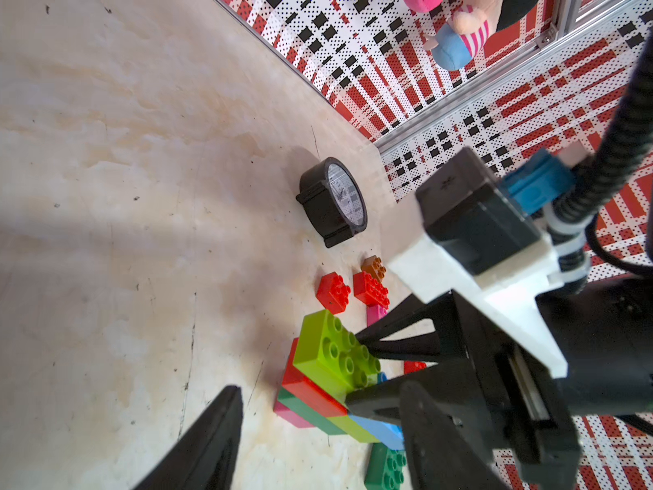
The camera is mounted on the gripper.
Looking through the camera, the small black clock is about 33.1 cm away.
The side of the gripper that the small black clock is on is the right.
